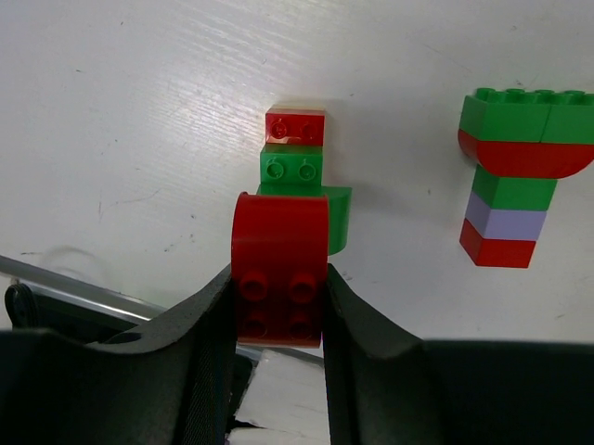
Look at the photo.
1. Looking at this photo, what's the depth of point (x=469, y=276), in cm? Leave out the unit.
26.0
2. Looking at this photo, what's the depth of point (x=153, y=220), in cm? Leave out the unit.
25.9
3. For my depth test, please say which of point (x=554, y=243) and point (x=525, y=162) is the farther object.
point (x=554, y=243)
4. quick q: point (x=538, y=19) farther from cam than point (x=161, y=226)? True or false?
false
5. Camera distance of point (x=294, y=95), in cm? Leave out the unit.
21.5
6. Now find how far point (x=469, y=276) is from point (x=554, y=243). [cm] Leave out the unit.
5.9
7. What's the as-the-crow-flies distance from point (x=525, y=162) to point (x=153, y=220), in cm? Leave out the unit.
23.5
